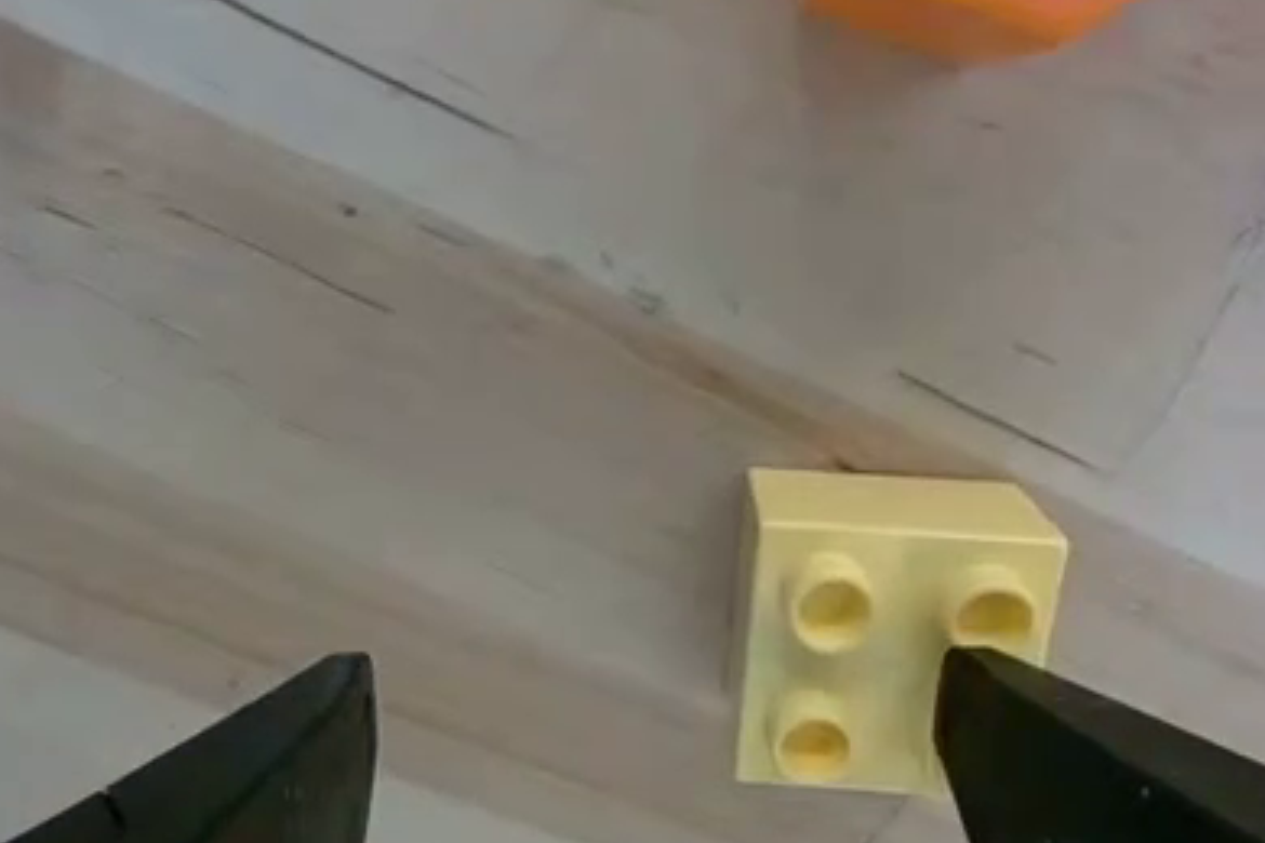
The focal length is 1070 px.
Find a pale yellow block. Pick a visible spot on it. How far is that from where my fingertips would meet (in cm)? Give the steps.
Where the fingertips would meet: at (689, 714), depth ≈ 10.9 cm
Pale yellow block: at (890, 630), depth ≈ 10.9 cm
Forward = object depth - fingertip depth = 10.9 - 10.9 = 0.0 cm
Right of the fingertips ≈ 2.0 cm
Down from the fingertips ≈ -0.9 cm
Straight-line distance = √(forward² + right² + down²) = √(0.0² + 2.0² + (-0.9)²) = 2.2 cm
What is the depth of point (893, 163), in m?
0.110
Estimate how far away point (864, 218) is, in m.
0.113
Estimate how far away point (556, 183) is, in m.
0.114
